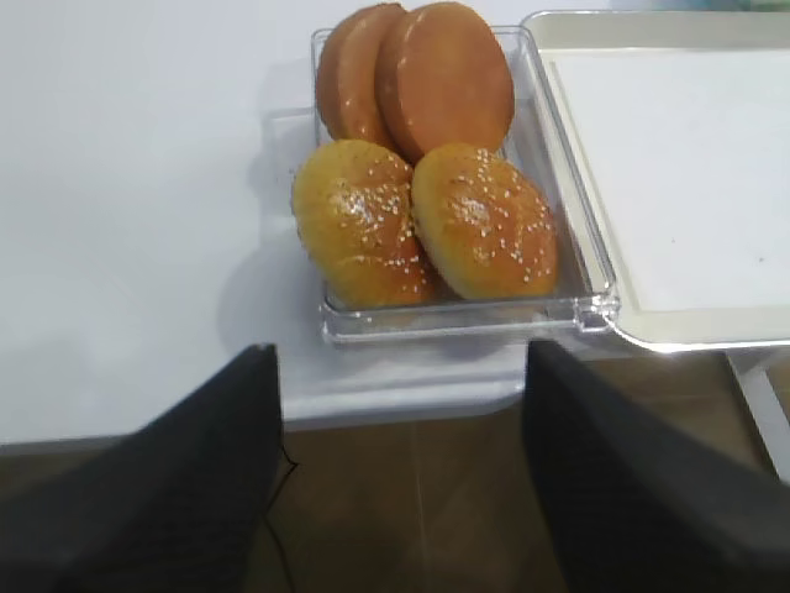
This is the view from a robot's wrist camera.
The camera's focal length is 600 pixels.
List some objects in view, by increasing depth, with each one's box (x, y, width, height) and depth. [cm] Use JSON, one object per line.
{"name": "brown bread bun", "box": [293, 140, 150, 168], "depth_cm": 26.5}
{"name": "clear plastic tray", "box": [321, 26, 296, 317], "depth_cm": 27.2}
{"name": "brown bread bun", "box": [412, 143, 146, 156], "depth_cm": 27.4}
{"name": "brown bread bun", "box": [316, 4, 90, 145], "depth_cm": 31.2}
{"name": "brown bread bun", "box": [375, 2, 140, 161], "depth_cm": 33.1}
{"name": "white cutting board", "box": [554, 49, 236, 301], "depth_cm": 38.9}

